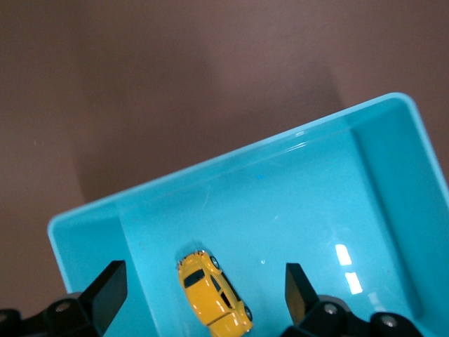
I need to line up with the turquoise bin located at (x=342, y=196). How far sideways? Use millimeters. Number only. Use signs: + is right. 142
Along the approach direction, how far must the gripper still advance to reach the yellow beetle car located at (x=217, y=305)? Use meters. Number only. 0.112
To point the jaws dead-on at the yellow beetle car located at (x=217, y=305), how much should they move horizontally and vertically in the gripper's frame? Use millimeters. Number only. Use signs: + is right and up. [3, -98]
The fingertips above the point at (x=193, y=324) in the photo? yes
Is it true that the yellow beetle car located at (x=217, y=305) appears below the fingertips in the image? yes
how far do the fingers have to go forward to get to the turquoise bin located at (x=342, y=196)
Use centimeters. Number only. 14.1
